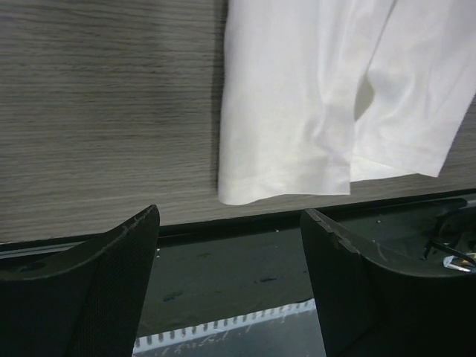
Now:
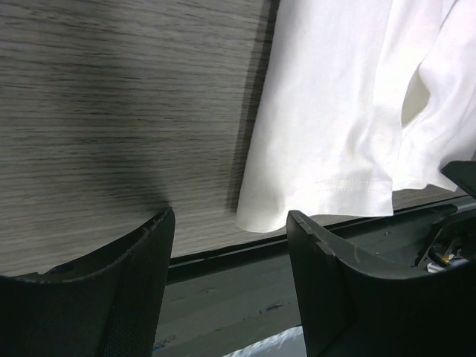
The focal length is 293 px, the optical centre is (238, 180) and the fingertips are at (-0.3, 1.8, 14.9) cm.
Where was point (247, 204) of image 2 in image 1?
[223, 183]
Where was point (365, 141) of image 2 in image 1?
[320, 134]
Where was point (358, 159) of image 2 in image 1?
[315, 149]
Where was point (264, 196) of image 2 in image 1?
[235, 177]
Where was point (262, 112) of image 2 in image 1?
[224, 111]
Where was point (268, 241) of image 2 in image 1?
[258, 218]
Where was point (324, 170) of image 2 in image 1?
[285, 158]
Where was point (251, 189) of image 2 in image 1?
[225, 171]
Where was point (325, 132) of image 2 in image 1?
[279, 127]
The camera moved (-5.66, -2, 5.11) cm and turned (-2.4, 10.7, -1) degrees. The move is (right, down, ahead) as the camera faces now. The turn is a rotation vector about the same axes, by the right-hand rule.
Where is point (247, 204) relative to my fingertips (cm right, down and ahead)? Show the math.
Same point in image 1: (223, 183)
Lens distortion: small
With the camera's turn undone = (223, 183) rotated by (2.4, -10.7, 1) degrees = (167, 170)
Parallax in x = 167 - 247 = -80 px
Pixels from centre = 167 - 238 = -71 px
Depth = (focal length · move right - pixels from centre · move ahead) / parallax = (293 · (-5.66) - (-71) · 5.11) / (-80) = (-1658.38 - (-362.81)) / (-80) = -1295.57 / (-80) = 16.2 cm
Right of the camera = (x - centre x) · depth / focal length = (247 - 238) · 16.2 / 293 = 0.5 cm
Down from the camera = (y - centre y) · depth / focal length = (204 - 180) · 16.2 / 293 = 1.3 cm
From the fingertips = (right, down, depth) - fingertips = (0.5, 1.3, 16.2) - (-0.3, 1.8, 14.9) = (0.8, -0.5, 1.3) cm
Would closing now pinch that exact spot? maybe
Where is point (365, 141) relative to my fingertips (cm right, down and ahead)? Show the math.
Same point in image 1: (320, 134)
Lens distortion: small
With the camera's turn undone = (320, 134) rotated by (2.4, -10.7, 1) degrees = (265, 124)
Parallax in x = 265 - 365 = -100 px
Pixels from centre = 265 - 238 = 27 px
Depth = (focal length · move right - pixels from centre · move ahead) / parallax = (293 · (-5.66) - 27 · 5.11) / (-100) = (-1658.38 - 137.97) / (-100) = -1796.35 / (-100) = 18.0 cm
Right of the camera = (x - centre x) · depth / focal length = (365 - 238) · 18.0 / 293 = 7.8 cm
Down from the camera = (y - centre y) · depth / focal length = (141 - 180) · 18.0 / 293 = -2.4 cm
From the fingertips = (right, down, depth) - fingertips = (7.8, -2.4, 18.0) - (-0.3, 1.8, 14.9) = (8.1, -4.2, 3.1) cm
Would closing now pinch that exact spot? no
